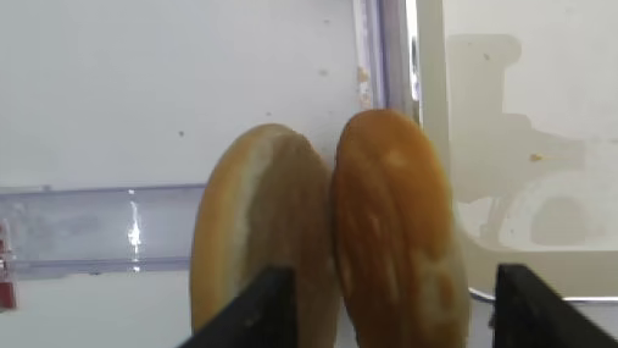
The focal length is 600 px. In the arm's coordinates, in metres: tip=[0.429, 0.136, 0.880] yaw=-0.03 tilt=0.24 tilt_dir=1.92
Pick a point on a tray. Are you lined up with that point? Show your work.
Tray: pixel (585, 274)
Where the gripper would land: (403, 268)
Gap right in the image ≈ 0.061 m
Gap up in the image ≈ -0.023 m
Image right, in the arm's axes = (cos(yaw), sin(yaw)) = (cos(-0.03), sin(-0.03)) = (1.000, -0.030)
Image up, in the arm's axes = (-sin(yaw), cos(yaw)) = (0.030, 1.000)
Move = gap right × image right + gap up × image up = 0.061 × (1.000, -0.030) + (-0.023) × (0.030, 1.000) = (0.060, -0.025) m
Target = tip + move = (0.429, 0.136) + (0.060, -0.025) = (0.489, 0.111) m
Distance to move = √(0.060² + (-0.025)²) = 0.065 m
Lined up (within 0.02 m)? 0.065 ≥ 0.02, so no
